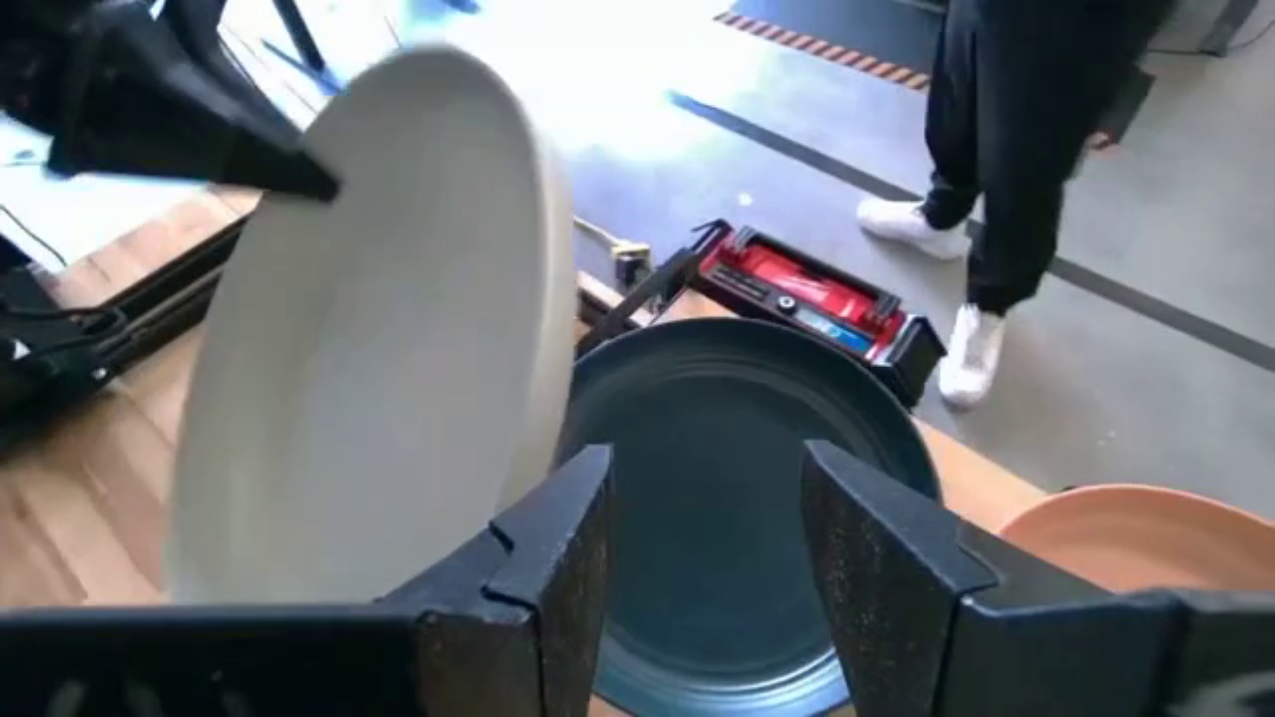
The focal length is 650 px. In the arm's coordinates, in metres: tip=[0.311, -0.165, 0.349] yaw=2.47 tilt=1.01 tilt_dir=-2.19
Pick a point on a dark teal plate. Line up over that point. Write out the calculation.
Dark teal plate: at (748, 488)
Where the gripper would land: (716, 685)
Error right in the picture ≈ 0.021 m
Error up in the picture ≈ 0.088 m
Picture right, in the arm's axes = (cos(yaw), sin(yaw)) = (cos(2.47), sin(2.47)) = (-0.783, 0.622)
Picture up, in the arm's axes = (-sin(yaw), cos(yaw)) = (-0.622, -0.783)
Move = error right × picture right + error up × picture up = 0.021 × (-0.783, 0.622) + 0.088 × (-0.622, -0.783) = (-0.071, -0.056) m
Goal = tip + move = (0.311, -0.165) + (-0.071, -0.056) = (0.240, -0.221) m
Length of the move = √((-0.071)² + (-0.056)²) = 0.090 m
Lined up to begin with (within 0.02 m)? 0.090 ≥ 0.02, so no
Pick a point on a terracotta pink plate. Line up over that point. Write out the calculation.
Terracotta pink plate: at (1154, 568)
Where the gripper would land: (716, 685)
Error right in the picture ≈ 0.195 m
Error up in the picture ≈ 0.046 m
Picture right, in the arm's axes = (cos(yaw), sin(yaw)) = (cos(2.47), sin(2.47)) = (-0.783, 0.622)
Picture up, in the arm's axes = (-sin(yaw), cos(yaw)) = (-0.622, -0.783)
Move = error right × picture right + error up × picture up = 0.195 × (-0.783, 0.622) + 0.046 × (-0.622, -0.783) = (-0.181, 0.085) m
Goal = tip + move = (0.311, -0.165) + (-0.181, 0.085) = (0.130, -0.080) m
Length of the move = √((-0.181)² + 0.085²) = 0.200 m
Lined up to begin with (within 0.02 m)? 0.200 ≥ 0.02, so no
